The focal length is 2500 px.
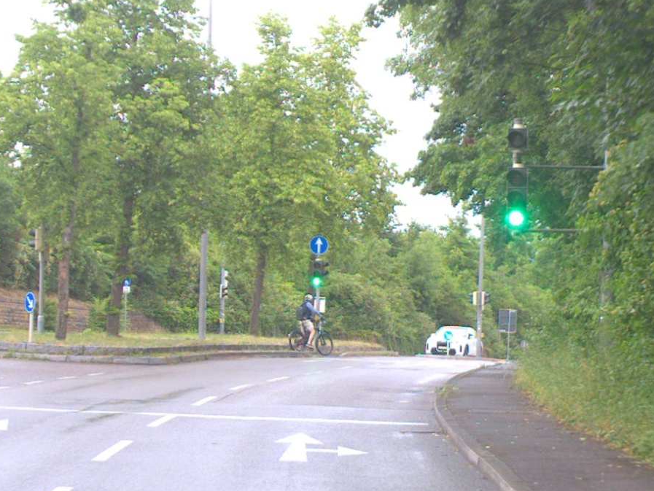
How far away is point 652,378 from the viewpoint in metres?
28.6

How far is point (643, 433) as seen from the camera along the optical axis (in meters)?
24.0

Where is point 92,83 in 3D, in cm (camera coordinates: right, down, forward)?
(-508, -349, 5427)

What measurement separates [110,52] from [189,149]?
537 cm

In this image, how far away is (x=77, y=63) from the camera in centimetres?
5413

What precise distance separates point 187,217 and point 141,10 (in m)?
5.23

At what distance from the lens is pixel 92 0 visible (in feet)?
182

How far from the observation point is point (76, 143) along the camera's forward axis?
54.8 m

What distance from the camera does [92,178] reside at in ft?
182

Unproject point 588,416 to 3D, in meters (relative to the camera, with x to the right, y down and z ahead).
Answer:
(2.92, 1.90, 27.91)

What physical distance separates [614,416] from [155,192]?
3565 centimetres

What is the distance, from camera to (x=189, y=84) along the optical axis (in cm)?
5588

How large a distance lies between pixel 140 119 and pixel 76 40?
225 cm

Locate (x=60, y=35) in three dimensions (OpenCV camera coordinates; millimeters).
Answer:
(-5926, -4626, 55472)

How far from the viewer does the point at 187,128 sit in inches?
2442

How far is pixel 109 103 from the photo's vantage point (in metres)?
54.3
